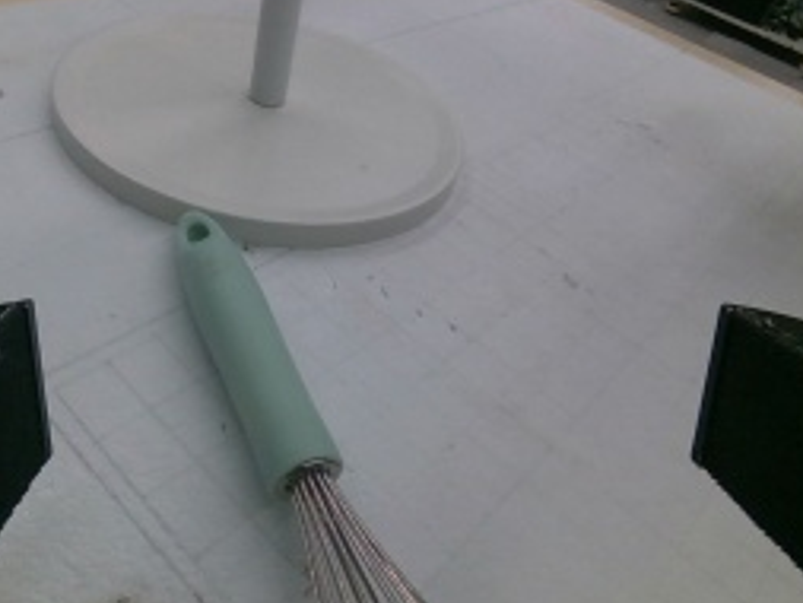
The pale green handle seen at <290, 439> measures 2.2cm across.
